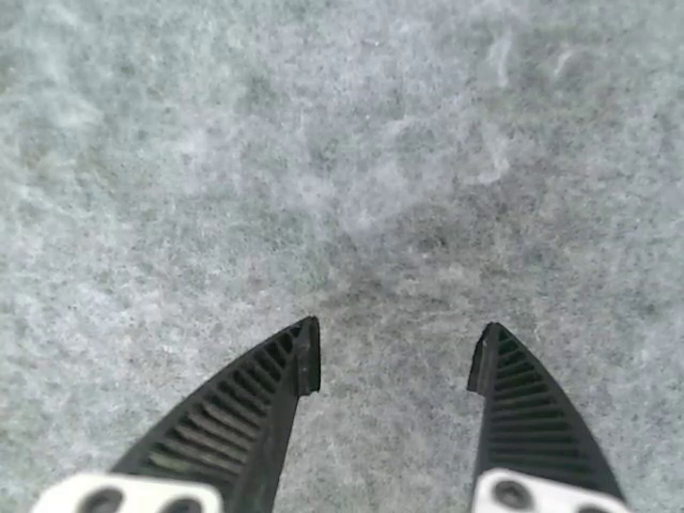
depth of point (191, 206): 13.6 cm.
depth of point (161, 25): 13.1 cm.
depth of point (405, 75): 13.5 cm.
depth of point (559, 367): 14.6 cm.
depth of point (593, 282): 14.4 cm.
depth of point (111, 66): 13.1 cm.
